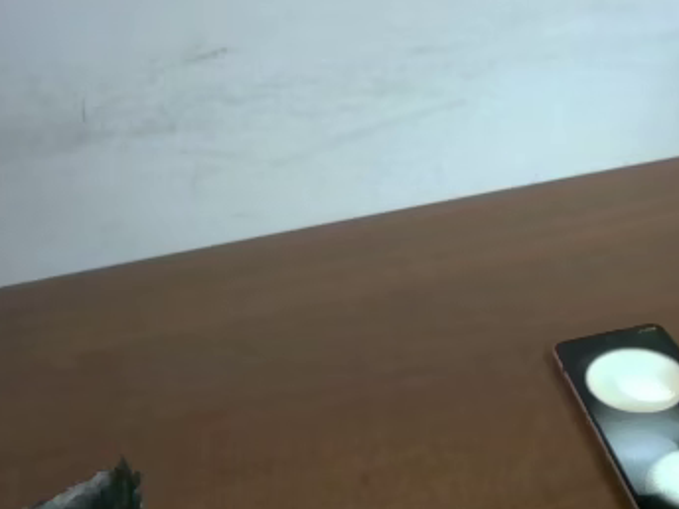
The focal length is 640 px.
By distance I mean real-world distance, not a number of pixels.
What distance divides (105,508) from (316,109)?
51.6 cm

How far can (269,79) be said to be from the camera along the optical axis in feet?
1.864

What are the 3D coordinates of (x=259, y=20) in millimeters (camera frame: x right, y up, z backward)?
(-62, 189, -548)

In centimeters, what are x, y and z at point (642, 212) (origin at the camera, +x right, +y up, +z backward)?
(26.4, 3.8, -52.8)

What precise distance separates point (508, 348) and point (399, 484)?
0.125 metres

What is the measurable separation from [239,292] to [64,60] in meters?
0.229

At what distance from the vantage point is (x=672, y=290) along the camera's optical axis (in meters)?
0.415

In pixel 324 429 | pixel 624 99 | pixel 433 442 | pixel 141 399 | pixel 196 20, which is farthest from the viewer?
pixel 624 99

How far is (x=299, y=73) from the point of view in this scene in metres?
0.568

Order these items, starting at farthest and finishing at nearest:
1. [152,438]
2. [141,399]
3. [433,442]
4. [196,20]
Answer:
[196,20] > [141,399] > [152,438] > [433,442]

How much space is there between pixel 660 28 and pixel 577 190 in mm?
167

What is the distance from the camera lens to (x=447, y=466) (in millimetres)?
322

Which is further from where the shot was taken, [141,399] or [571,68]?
[571,68]

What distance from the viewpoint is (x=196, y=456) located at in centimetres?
37.3

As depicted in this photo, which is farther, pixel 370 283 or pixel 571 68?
pixel 571 68

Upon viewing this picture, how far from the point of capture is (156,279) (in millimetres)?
590

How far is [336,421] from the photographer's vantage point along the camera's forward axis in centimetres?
37.3

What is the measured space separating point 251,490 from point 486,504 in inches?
4.88

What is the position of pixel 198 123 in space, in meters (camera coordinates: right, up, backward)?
(-0.117, 0.111, -0.581)

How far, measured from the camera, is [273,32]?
552 millimetres

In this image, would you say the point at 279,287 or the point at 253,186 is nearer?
the point at 279,287

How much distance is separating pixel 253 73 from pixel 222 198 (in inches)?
4.54

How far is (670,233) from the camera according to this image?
19.07 inches
